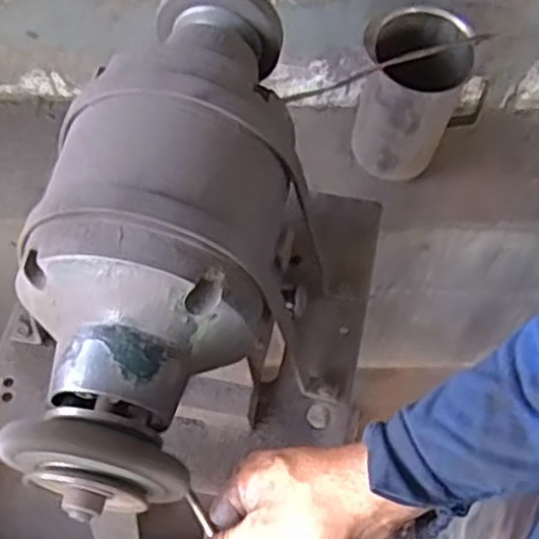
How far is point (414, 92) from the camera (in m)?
0.878
